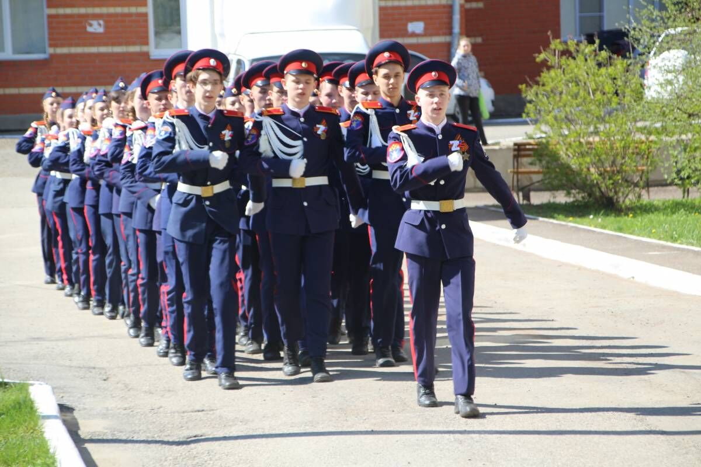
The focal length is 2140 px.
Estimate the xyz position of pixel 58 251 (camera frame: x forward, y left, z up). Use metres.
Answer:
(21.43, 2.93, -0.18)

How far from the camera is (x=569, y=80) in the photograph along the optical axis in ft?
92.1

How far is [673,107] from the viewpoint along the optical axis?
82.8ft

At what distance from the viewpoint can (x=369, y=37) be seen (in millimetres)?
31033

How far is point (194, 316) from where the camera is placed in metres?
13.8

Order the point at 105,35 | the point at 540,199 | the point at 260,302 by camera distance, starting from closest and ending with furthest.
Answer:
1. the point at 260,302
2. the point at 540,199
3. the point at 105,35

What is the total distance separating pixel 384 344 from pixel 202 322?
129cm

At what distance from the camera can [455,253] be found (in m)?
11.9

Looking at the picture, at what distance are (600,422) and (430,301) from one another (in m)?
1.39

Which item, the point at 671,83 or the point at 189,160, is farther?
the point at 671,83

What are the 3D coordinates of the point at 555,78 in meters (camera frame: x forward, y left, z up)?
(28.12, -2.70, 2.04)

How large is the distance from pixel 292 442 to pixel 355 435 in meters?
0.37

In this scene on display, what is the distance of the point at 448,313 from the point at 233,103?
5106 mm

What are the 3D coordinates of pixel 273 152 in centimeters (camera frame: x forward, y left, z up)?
(1392, 50, 53)

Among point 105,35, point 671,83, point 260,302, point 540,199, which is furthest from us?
point 105,35

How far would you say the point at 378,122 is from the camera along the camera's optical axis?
45.9 ft

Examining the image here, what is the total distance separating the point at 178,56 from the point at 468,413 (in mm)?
3942

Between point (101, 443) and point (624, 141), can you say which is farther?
point (624, 141)

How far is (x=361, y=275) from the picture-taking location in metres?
15.3

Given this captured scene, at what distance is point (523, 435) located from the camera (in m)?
10.9

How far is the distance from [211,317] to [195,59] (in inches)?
77.5

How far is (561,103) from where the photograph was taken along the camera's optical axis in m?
27.9

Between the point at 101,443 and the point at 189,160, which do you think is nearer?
the point at 101,443
